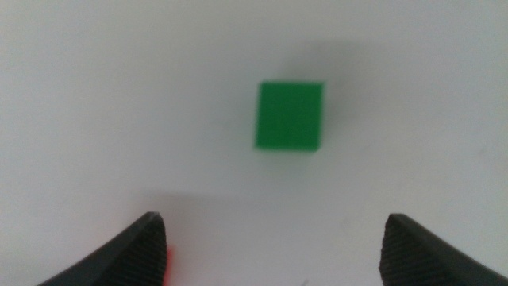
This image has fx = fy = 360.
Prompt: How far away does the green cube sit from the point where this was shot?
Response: 0.268 meters

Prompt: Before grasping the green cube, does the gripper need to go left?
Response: no

